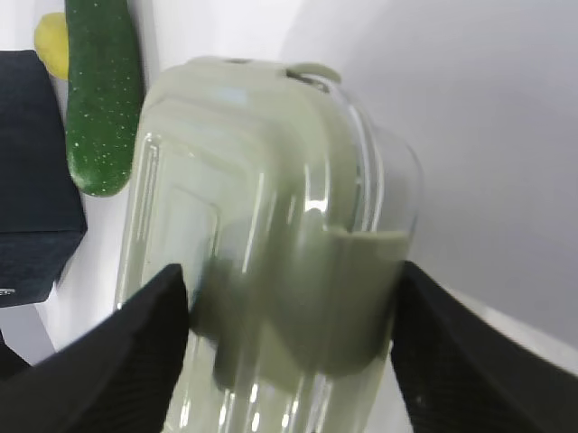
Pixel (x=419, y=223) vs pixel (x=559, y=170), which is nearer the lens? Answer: pixel (x=559, y=170)
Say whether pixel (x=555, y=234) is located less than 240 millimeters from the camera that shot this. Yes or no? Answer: yes
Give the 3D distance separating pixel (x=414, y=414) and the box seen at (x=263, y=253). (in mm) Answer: roughly 50 millimeters
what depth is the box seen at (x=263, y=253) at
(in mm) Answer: roughly 94 millimeters
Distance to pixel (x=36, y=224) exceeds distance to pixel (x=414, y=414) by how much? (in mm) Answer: roughly 240 millimeters
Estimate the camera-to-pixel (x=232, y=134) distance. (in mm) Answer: roughly 103 millimeters
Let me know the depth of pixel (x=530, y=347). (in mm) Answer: roughly 114 millimeters
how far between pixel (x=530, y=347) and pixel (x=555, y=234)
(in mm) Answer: roughly 30 millimeters
